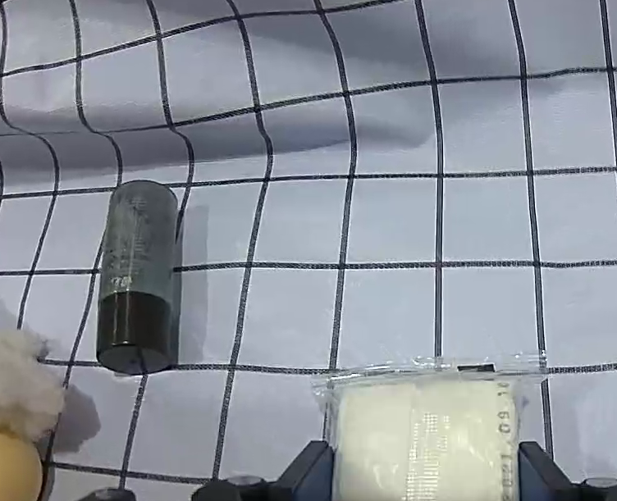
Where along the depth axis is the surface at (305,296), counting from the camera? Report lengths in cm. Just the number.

20

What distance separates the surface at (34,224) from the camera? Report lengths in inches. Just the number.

9

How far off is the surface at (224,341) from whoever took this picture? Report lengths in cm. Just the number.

20

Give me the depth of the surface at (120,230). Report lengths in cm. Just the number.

21

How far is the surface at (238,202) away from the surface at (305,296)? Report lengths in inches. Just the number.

2

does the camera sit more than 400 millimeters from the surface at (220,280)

No

